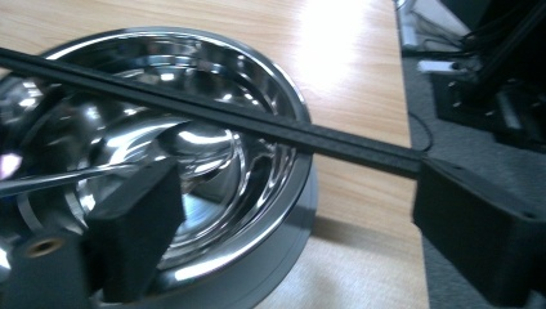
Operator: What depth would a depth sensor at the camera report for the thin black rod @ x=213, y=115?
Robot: I'd estimate 11 cm.
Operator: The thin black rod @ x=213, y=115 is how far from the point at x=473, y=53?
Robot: About 174 cm.
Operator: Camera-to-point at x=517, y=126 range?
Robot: Depth: 114 cm.
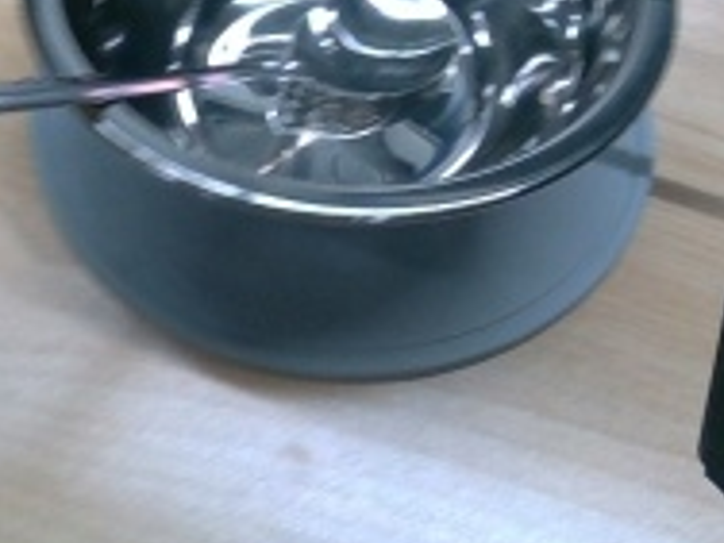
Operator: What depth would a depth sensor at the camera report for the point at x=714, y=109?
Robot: I'd estimate 23 cm.
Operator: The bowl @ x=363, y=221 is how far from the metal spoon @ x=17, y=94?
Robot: About 6 cm.
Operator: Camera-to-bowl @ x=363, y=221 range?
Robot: Depth: 15 cm.
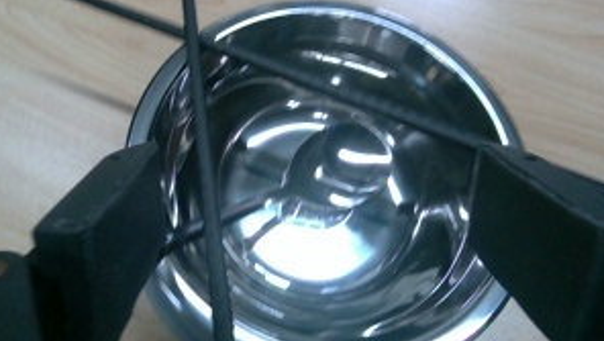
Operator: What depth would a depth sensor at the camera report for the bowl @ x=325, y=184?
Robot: I'd estimate 18 cm.
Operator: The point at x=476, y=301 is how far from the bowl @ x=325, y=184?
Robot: About 7 cm.
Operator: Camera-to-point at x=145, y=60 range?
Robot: Depth: 21 cm.
